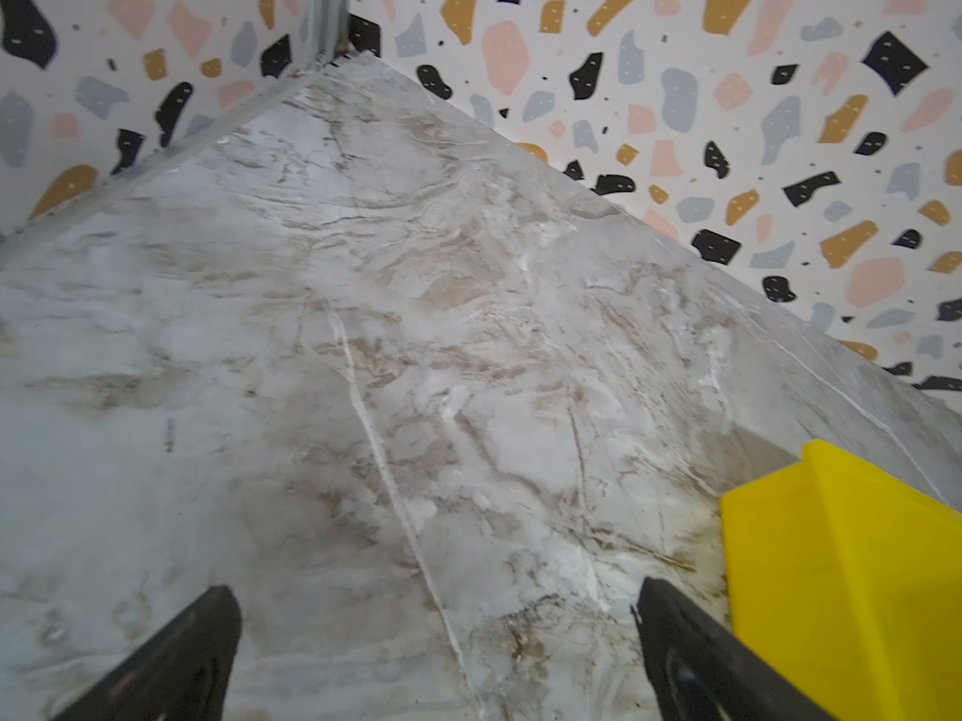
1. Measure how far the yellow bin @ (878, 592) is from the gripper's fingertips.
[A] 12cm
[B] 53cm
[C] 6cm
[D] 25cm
[D] 25cm
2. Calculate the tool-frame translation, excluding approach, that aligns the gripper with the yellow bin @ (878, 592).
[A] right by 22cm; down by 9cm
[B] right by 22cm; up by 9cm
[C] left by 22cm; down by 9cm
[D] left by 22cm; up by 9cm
[A] right by 22cm; down by 9cm
